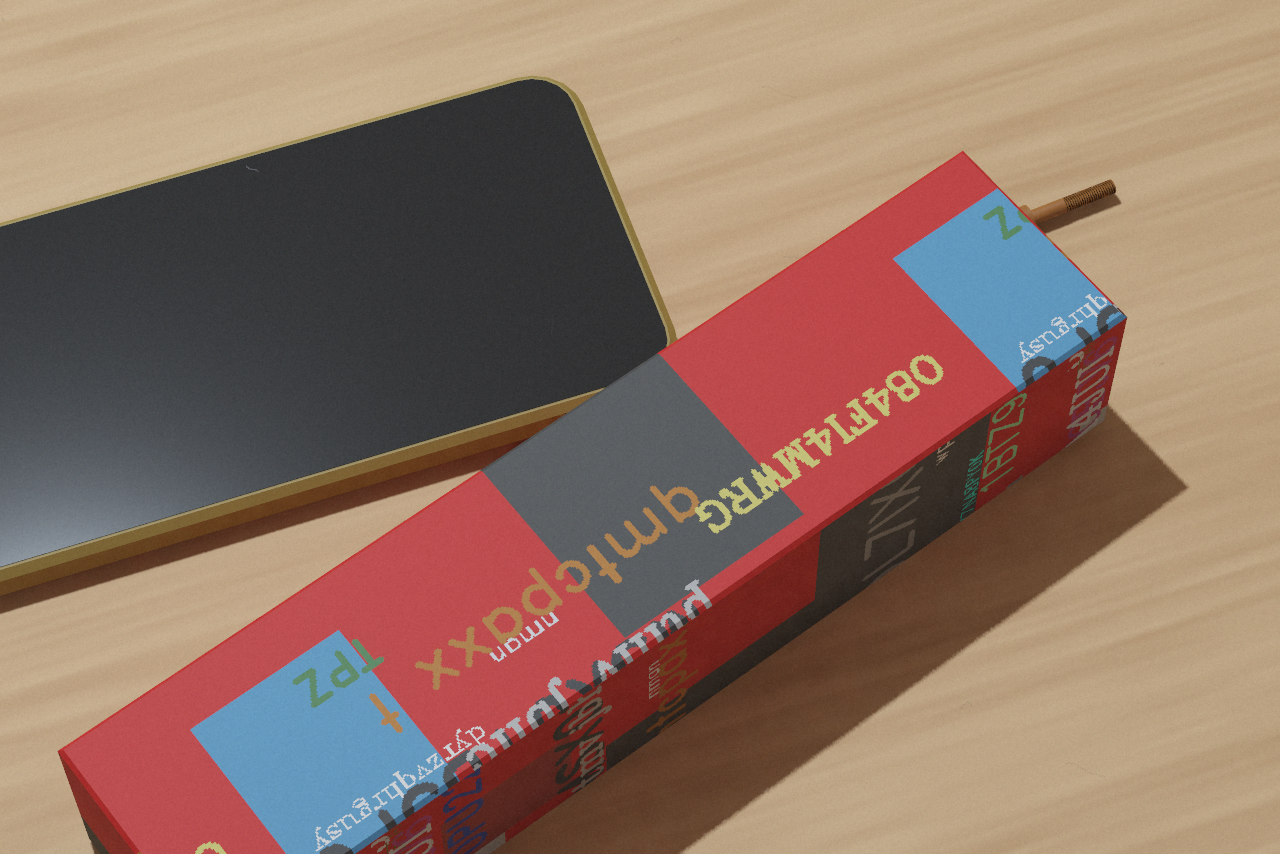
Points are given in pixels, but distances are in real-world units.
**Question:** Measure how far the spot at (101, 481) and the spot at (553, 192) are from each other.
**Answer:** A straight line from the spot at (101, 481) to the spot at (553, 192) would be 103 millimeters long.

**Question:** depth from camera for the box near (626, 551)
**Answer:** Relative to the camera, the box near (626, 551) sits at a depth of 586 millimeters.

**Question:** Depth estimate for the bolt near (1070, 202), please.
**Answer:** In this image, the depth of the bolt near (1070, 202) is roughly 662 millimeters.

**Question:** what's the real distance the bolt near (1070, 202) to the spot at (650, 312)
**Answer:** The segment joining the bolt near (1070, 202) and the spot at (650, 312) has a length of 85 millimeters.

